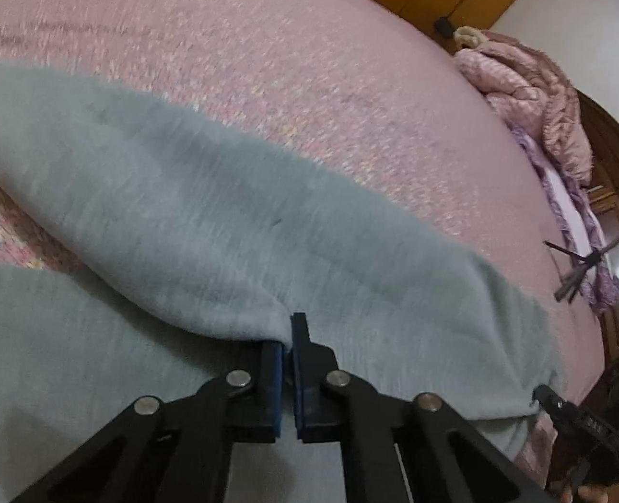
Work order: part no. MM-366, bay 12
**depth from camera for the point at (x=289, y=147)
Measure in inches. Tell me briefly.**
7.2 in from the camera.

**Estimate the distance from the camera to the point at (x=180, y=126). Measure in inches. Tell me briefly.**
The point at (x=180, y=126) sits about 5.5 in away.

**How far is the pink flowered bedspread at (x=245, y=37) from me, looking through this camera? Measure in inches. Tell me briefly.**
That's 9.1 in.

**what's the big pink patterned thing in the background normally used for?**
It looks like a bedspread, normally used to cover a bed.

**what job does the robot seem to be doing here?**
Handling fabric, probably folding or spreading it

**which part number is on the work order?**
The part number is MM-366.

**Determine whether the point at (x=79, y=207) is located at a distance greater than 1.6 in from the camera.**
yes

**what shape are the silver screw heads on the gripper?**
Round, like small discs

